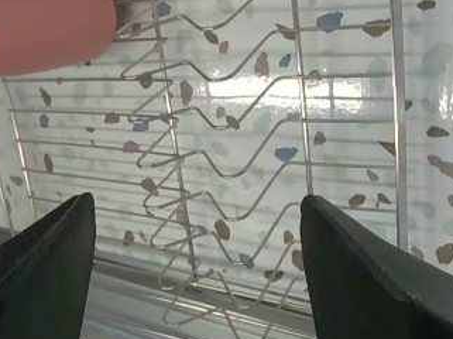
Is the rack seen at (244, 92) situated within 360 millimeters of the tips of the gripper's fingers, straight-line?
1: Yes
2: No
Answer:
1
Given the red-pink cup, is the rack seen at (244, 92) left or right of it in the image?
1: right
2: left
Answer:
1
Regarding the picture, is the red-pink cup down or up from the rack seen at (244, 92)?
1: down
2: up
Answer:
2
